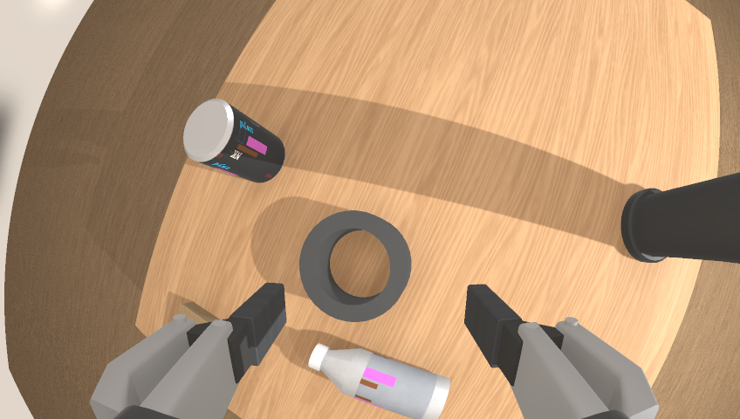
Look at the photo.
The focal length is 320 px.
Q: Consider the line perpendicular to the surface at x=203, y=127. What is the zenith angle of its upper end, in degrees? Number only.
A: 0
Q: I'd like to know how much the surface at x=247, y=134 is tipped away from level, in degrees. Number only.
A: 90
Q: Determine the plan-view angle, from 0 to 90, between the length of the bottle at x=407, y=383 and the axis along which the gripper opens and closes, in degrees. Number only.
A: 18
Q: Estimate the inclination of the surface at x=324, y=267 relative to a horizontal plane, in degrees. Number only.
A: 90
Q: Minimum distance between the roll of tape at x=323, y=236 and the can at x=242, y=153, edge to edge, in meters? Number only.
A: 0.096
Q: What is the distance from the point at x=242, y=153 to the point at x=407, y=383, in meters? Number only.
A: 0.283
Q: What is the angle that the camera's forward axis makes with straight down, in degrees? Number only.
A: 13
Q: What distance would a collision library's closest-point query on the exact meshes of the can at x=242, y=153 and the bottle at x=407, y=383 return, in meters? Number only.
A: 0.202
